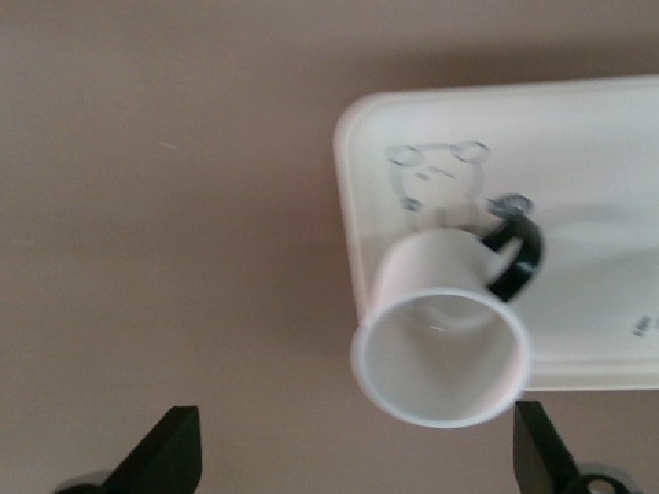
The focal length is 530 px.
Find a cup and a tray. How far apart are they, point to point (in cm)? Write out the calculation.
Cup: pixel (440, 353), depth ≈ 36.3 cm
Tray: pixel (629, 168), depth ≈ 32.2 cm
Difference in the image plane ≈ 16.6 cm
Depth difference = 36.3 - 32.2 = 4.1 cm
Distance = √(difference in the image plane² + depth difference²) = √(16.6² + 4.1²) = 17.1 cm
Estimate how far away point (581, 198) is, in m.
0.332
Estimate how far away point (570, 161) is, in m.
0.324
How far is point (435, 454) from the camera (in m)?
0.430
